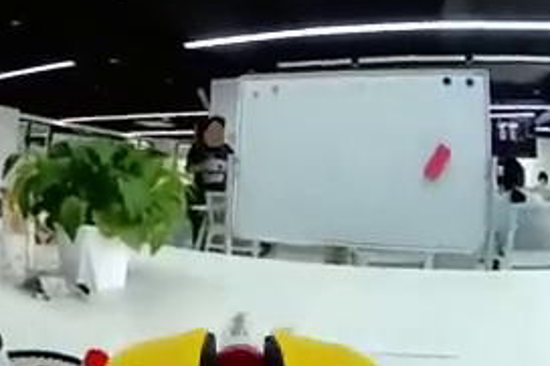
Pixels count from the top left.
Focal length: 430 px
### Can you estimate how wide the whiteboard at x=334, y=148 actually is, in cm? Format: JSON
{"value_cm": 58.2}

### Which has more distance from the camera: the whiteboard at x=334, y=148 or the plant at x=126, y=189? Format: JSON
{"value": "whiteboard"}

